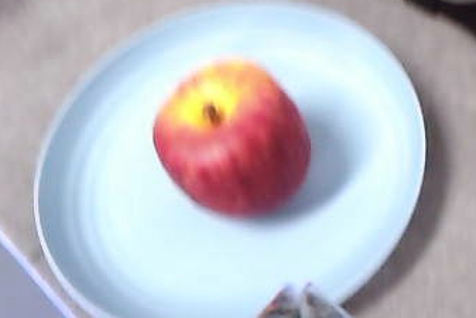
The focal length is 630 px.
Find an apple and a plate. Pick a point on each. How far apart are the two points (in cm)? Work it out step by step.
Apple: pixel (233, 139), depth ≈ 27.2 cm
Plate: pixel (359, 170), depth ≈ 32.7 cm
Offset in the image plane ≈ 6.0 cm
Depth offset = 32.7 - 27.2 = 5.5 cm
Distance = √(offset in the image plane² + depth offset²) = √(6.0² + 5.5²) = 8.1 cm
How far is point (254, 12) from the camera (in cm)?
36.8
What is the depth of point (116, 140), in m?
0.359
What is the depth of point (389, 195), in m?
0.311
